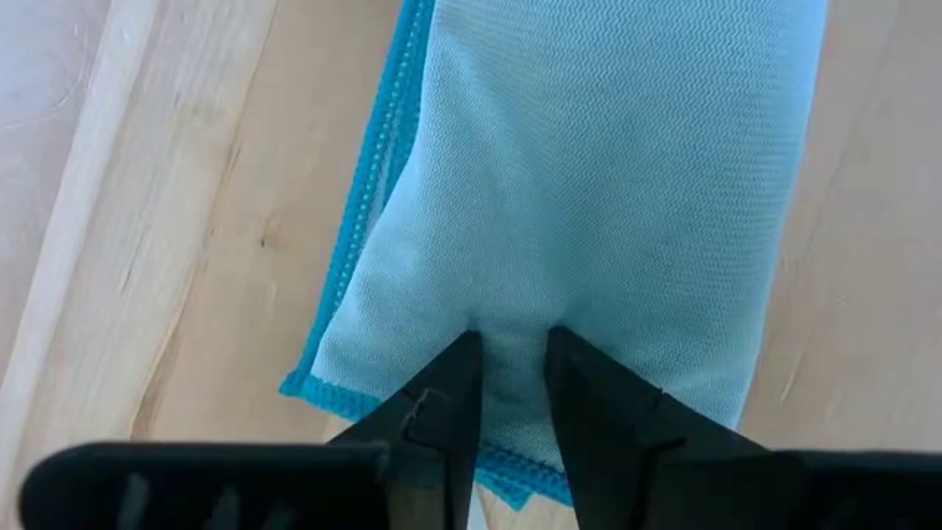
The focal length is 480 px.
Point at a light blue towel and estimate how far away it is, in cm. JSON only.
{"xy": [590, 192], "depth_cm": 10.1}
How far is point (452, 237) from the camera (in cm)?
10.4
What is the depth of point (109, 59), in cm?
11.5
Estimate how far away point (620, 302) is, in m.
0.10
